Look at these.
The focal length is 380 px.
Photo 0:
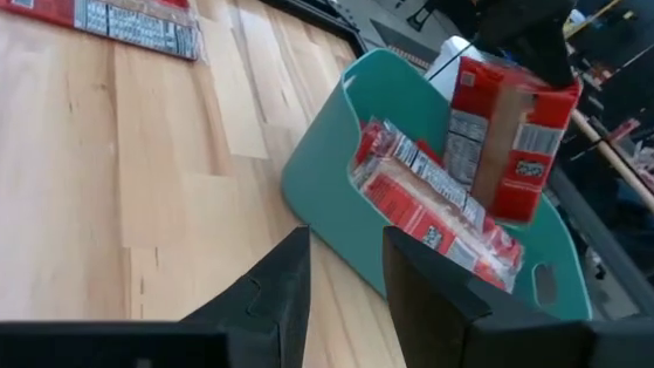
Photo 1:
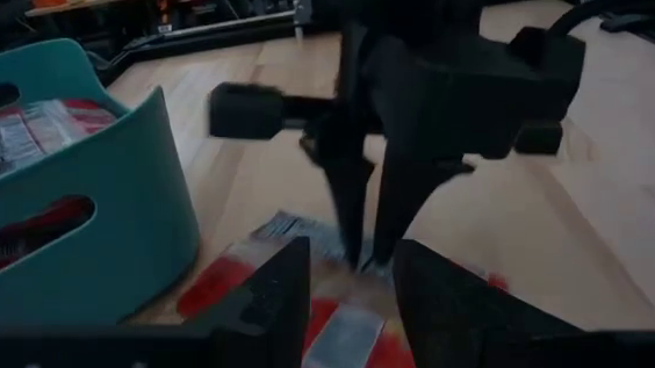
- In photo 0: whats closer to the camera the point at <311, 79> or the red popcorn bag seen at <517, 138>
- The red popcorn bag seen at <517, 138> is in front.
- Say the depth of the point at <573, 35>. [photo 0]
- Looks like 2.476 m.
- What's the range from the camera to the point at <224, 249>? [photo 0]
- Around 0.282 m.
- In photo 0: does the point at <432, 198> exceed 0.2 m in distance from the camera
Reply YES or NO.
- YES
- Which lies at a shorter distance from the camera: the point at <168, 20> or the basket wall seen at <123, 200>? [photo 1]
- The basket wall seen at <123, 200> is closest.
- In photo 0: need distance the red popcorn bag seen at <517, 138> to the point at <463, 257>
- It comes to 0.113 m.
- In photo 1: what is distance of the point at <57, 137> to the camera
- 0.223 m from the camera.
